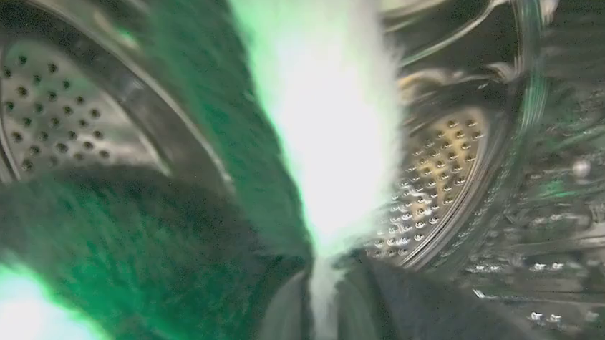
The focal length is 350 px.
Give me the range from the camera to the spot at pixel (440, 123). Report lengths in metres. 0.375 metres
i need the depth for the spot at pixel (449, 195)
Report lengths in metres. 0.399 metres
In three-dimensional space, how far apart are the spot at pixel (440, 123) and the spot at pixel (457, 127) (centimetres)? 1.9 centimetres
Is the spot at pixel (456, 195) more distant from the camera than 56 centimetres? no
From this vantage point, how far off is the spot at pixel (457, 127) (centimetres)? 37.3 centimetres
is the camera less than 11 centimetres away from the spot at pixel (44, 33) no
